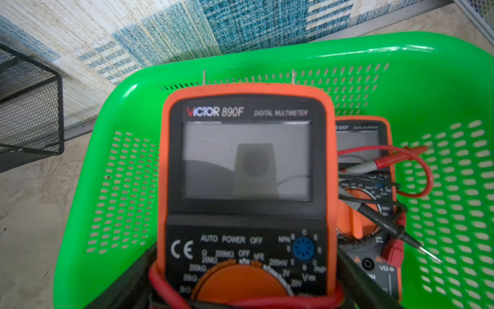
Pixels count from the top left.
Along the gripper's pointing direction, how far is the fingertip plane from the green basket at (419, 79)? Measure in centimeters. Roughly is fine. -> 10cm or so.
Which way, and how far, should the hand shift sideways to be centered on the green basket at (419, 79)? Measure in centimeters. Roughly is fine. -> Roughly 15cm to the right.
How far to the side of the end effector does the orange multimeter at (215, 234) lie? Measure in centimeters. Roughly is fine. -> Around 1cm to the left.
